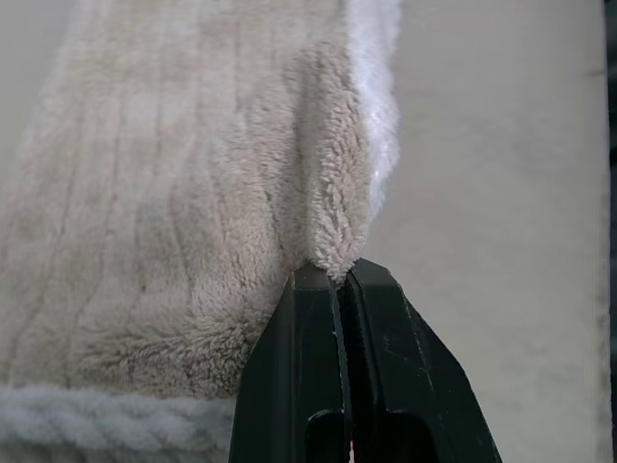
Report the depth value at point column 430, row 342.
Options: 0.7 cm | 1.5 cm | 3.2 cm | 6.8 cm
6.8 cm
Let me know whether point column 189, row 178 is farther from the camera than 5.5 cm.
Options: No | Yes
Yes
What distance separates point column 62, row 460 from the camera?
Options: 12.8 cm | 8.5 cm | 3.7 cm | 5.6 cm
8.5 cm
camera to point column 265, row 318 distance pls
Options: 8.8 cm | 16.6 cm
8.8 cm
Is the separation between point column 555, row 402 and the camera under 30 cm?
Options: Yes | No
Yes
